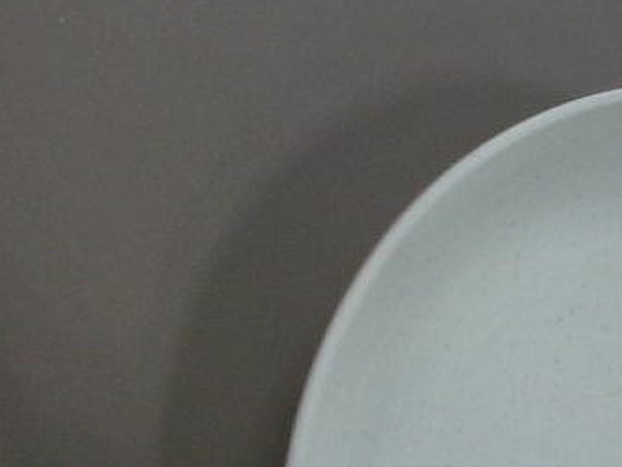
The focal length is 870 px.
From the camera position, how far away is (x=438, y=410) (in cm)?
21.2

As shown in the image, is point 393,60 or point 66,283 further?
point 393,60

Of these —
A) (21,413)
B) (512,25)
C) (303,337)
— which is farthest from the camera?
(512,25)

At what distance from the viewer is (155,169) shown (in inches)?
8.33

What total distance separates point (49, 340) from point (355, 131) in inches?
3.64

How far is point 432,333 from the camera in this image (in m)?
0.21

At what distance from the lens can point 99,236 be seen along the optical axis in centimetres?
20.6

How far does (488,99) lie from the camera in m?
0.24

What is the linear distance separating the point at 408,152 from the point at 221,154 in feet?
0.17

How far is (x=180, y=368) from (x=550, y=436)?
92 mm

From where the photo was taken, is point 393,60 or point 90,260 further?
point 393,60

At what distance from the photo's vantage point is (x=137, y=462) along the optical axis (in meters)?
0.20

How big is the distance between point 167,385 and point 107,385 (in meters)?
0.01

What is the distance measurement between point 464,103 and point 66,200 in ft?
0.36

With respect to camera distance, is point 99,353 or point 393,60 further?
point 393,60

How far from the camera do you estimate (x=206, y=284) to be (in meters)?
0.21

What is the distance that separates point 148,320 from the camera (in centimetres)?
20.7

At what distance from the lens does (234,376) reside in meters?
0.21

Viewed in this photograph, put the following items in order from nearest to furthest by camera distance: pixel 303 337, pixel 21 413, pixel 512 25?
pixel 21 413
pixel 303 337
pixel 512 25

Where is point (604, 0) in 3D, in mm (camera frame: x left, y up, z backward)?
(-89, 70, -258)

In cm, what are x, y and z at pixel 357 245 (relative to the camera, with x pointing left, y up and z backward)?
(-1.2, -0.3, -22.6)

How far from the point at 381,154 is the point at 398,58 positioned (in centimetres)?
2.8

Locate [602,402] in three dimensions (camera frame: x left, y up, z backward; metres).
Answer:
(-0.073, -0.042, -0.222)
